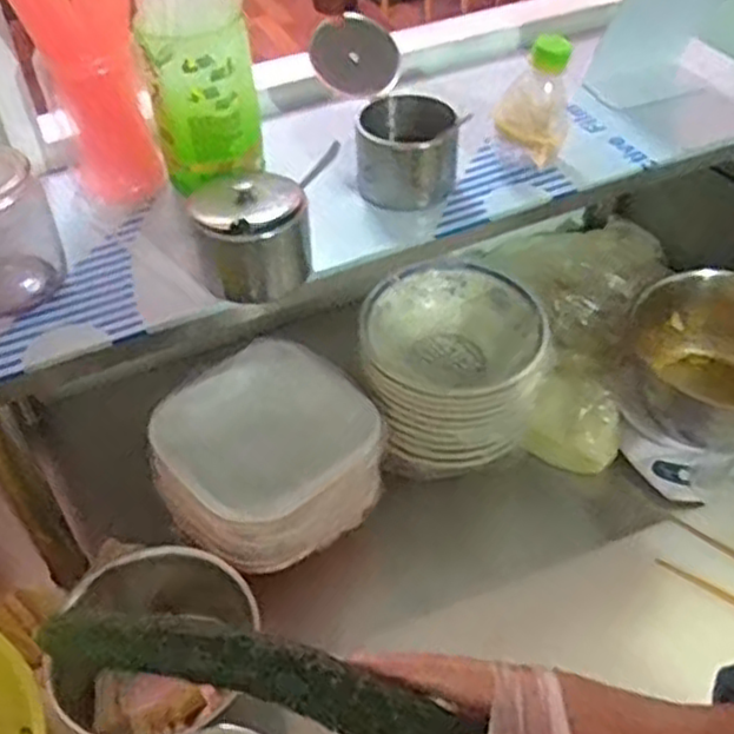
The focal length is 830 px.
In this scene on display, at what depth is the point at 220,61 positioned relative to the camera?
0.610 meters

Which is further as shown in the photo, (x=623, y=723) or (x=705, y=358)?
(x=705, y=358)

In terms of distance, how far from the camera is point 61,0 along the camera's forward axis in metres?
0.565

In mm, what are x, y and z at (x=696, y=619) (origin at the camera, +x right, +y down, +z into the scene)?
(285, 218, 724)

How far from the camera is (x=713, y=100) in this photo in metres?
0.826

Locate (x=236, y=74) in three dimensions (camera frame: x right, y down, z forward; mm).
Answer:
(-99, -220, 625)

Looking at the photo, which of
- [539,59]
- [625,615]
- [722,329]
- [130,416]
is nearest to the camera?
[539,59]

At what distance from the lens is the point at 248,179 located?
593 mm

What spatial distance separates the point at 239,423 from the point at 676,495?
0.422 metres

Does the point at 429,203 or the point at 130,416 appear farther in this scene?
the point at 130,416

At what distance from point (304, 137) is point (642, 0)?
329 mm

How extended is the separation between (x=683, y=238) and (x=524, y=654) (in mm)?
582

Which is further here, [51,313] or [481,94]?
[481,94]

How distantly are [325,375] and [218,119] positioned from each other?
249mm

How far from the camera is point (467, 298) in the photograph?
0.839 m

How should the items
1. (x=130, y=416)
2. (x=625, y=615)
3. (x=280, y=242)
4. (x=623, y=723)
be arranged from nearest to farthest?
(x=623, y=723)
(x=280, y=242)
(x=625, y=615)
(x=130, y=416)

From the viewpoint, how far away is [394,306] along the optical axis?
80.2cm

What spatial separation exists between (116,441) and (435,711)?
0.812 m

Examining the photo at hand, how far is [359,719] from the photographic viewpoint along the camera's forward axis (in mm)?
361

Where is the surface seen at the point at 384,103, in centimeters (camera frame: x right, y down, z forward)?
(1.4, -21.7, 68.5)

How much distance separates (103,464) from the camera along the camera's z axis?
3.609 ft

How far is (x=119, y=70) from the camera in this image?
63.1 cm

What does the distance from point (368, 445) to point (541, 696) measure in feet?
1.229
